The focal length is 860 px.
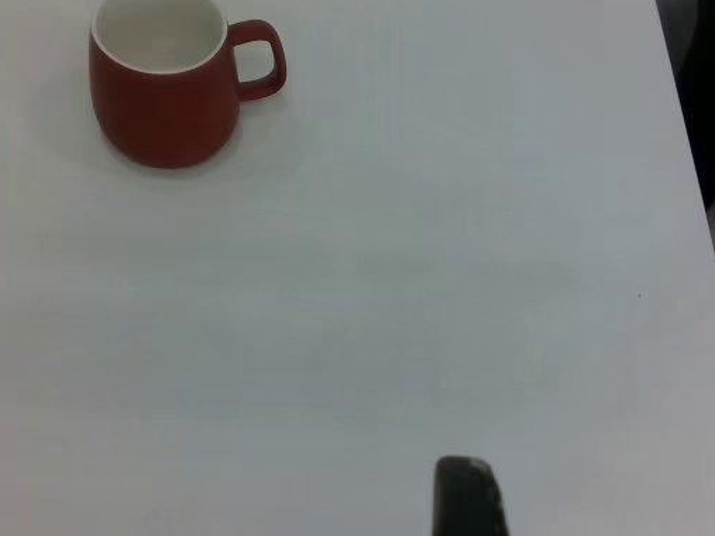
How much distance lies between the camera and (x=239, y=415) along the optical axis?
483 millimetres

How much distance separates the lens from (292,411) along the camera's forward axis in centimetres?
48.9

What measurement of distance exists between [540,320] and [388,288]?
9.7 cm

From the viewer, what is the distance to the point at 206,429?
477 mm

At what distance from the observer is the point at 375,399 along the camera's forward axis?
49.9 centimetres

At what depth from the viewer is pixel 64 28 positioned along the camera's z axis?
1.964 feet

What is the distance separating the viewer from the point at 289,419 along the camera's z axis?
19.14 inches

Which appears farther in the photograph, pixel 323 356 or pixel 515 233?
pixel 515 233

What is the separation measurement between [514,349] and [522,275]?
53mm

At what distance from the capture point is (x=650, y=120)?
63.5 cm

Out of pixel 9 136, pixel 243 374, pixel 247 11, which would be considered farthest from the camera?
pixel 247 11

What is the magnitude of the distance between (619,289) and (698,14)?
500mm

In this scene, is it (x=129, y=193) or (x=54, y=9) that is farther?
(x=54, y=9)

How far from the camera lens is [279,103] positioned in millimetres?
595

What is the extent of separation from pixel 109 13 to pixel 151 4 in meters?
0.03

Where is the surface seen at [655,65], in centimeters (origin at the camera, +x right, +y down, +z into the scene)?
(22.3, -15.2, 66.3)

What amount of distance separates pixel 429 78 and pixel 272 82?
116 millimetres

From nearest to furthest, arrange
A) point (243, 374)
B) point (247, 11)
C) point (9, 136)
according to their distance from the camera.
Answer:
point (243, 374) < point (9, 136) < point (247, 11)

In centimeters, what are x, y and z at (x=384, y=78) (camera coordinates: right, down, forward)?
(1.9, -13.6, 61.9)

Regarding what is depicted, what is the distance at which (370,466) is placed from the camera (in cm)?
47.9

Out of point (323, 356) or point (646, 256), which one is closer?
point (323, 356)

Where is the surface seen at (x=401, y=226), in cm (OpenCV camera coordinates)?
(2.8, -2.7, 56.0)

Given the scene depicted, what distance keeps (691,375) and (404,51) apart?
0.30 m
